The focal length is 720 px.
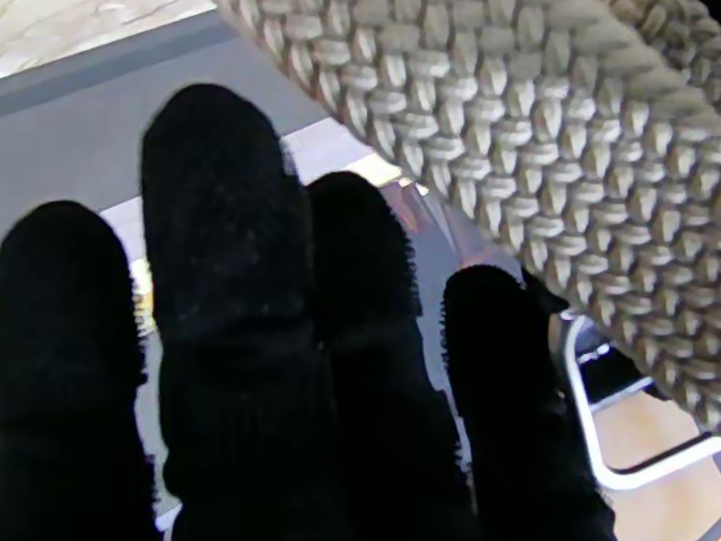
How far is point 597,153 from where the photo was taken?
0.09 meters

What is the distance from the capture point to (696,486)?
476 mm

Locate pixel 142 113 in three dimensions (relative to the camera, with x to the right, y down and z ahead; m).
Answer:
(-0.122, -0.089, 0.416)

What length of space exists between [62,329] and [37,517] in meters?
0.02

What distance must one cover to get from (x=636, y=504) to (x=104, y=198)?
37.7 centimetres

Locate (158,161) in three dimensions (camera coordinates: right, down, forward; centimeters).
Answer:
(-2.2, -1.2, 8.1)

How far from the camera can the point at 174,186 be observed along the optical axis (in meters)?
0.08

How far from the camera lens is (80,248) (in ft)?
0.32

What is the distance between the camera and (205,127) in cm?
8.0

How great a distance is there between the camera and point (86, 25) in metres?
0.37

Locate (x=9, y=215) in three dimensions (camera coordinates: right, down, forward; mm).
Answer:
(-180, -29, 383)

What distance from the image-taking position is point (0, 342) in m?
0.10

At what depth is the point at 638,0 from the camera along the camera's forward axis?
11.5 cm

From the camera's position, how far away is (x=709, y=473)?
481mm

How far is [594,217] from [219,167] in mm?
48

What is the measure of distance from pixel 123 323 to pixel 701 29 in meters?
0.10

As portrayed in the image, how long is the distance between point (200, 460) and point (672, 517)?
1.516 ft
